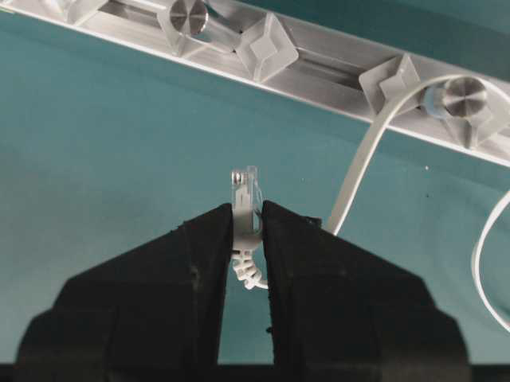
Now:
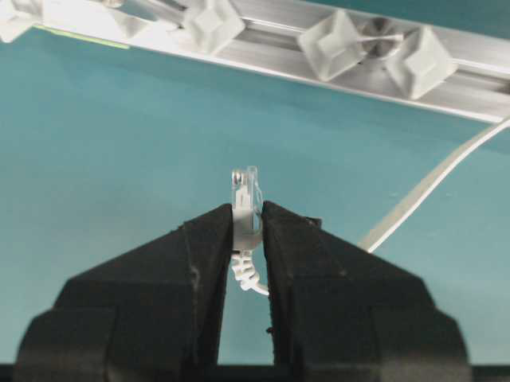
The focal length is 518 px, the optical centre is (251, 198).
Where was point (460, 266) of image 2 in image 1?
hidden
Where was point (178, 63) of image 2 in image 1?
[60, 31]
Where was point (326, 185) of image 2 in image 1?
[192, 162]
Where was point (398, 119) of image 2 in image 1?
[261, 104]
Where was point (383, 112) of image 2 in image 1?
[248, 95]
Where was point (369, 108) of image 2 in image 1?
[235, 91]
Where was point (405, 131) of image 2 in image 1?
[267, 116]
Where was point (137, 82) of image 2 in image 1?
[20, 46]
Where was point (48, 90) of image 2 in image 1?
out of view
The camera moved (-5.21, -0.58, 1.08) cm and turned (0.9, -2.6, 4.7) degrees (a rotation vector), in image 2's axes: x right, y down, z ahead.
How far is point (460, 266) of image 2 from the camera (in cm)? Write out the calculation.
In image 1: hidden, so can't triangulate
Depth ≈ 22.9 cm
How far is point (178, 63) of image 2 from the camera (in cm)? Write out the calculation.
In image 1: (60, 31)
Lens distortion: small
Without the rotation = (60, 31) rotated by (-0.9, 2.6, -4.7) degrees = (75, 57)
Shift in x = 75 − 178 = -103 px
Pixels from centre = 75 − 251 = -176 px
Depth = (focal length × move right − pixels from centre × move ahead) ÷ shift = (518 × (-5.21) − (-176) × 1.08) ÷ (-103) = (-2698.78 − (-190.08)) ÷ (-103) = -2508.7 ÷ (-103) = 24.4 cm
